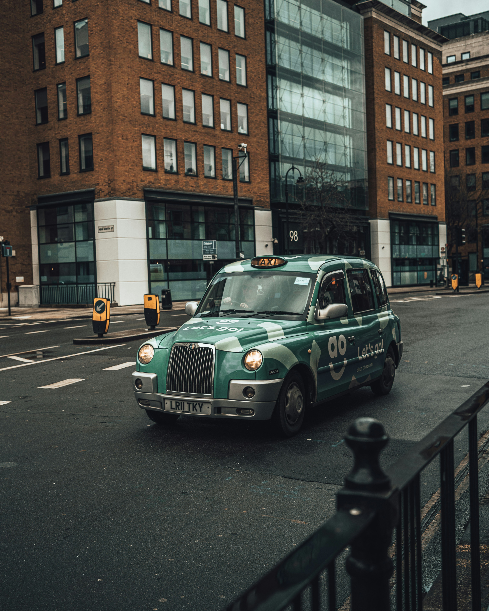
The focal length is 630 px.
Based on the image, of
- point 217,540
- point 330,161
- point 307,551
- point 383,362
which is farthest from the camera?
point 330,161

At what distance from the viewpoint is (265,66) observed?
4206cm

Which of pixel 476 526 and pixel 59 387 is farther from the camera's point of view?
pixel 59 387

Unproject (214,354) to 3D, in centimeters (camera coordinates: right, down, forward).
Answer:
(-29, 49, 631)

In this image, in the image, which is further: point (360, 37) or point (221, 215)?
point (360, 37)

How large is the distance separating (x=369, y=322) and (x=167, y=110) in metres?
30.2

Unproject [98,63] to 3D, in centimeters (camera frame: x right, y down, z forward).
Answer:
(-761, -1265, 3303)

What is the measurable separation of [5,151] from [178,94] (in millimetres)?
10298

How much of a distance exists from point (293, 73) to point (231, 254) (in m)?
15.0

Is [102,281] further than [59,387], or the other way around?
[102,281]

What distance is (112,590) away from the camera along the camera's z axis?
133 inches

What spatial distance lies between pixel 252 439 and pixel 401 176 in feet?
175

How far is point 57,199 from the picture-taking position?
35281 mm

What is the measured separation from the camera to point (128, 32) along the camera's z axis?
110ft

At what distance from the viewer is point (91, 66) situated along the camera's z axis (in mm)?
33406

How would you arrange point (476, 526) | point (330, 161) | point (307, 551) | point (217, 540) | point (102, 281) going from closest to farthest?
point (307, 551), point (476, 526), point (217, 540), point (102, 281), point (330, 161)

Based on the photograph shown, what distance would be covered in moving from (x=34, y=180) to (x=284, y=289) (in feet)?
107

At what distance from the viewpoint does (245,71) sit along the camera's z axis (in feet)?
133

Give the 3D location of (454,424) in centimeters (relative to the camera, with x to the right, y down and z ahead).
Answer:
(78, 44, 234)

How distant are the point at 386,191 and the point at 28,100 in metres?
30.3

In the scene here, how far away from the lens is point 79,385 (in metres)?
9.84

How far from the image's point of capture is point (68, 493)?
4.95 meters

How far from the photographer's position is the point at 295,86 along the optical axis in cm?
4544
